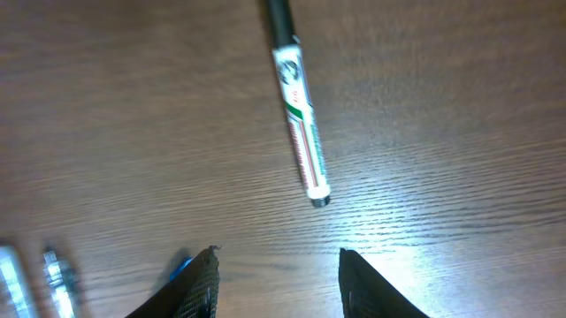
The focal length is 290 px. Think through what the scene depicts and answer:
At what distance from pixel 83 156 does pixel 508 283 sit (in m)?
0.339

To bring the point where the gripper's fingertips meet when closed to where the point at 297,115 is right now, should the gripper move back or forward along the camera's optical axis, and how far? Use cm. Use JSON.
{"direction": "forward", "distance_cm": 7.9}

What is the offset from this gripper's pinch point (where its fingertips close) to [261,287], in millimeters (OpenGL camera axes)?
(-15, -68, -131)

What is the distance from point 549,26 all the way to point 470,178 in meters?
0.104

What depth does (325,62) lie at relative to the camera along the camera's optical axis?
0.175m

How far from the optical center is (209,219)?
0.675 feet

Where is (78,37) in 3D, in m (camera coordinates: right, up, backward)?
(-0.118, 0.070, -0.165)

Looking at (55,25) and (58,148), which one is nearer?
(55,25)

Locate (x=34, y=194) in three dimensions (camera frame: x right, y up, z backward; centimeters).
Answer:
(-16.9, -2.5, -19.5)

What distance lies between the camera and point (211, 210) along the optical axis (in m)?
0.204

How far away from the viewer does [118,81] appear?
6.86 inches

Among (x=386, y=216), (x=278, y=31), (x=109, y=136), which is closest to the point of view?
(x=278, y=31)

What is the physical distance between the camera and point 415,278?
23.0cm

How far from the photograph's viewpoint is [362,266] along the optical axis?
0.253 ft

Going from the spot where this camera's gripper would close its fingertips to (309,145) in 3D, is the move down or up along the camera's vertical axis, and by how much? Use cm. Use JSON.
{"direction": "up", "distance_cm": 4.3}

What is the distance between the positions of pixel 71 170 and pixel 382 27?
0.719 feet

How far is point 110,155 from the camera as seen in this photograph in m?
0.188

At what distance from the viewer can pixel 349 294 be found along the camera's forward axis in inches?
3.20

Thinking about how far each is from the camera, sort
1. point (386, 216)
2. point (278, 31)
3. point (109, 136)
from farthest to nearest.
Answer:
1. point (386, 216)
2. point (109, 136)
3. point (278, 31)

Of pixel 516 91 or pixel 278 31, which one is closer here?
pixel 278 31

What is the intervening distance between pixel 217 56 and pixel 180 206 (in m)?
0.105

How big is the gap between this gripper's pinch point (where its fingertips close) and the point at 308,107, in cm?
10.3

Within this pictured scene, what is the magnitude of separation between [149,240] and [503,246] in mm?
272

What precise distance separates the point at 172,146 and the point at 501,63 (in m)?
0.217

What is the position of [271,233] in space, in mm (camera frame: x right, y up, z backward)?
(-6, -56, -211)

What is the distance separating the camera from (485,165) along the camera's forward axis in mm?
201
